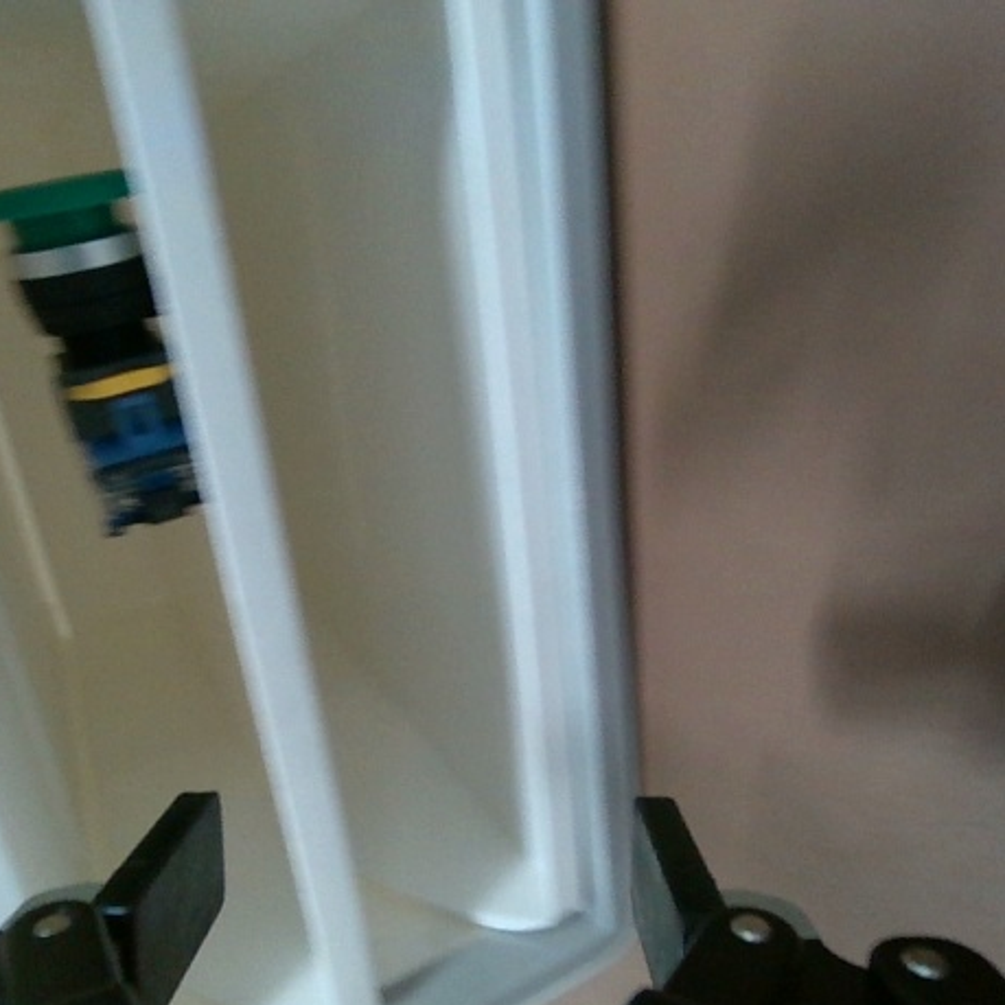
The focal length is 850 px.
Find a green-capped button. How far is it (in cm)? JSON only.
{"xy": [101, 351], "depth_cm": 18.2}
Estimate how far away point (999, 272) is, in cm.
11.5
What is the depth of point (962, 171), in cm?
11.6
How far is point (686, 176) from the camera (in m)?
0.164
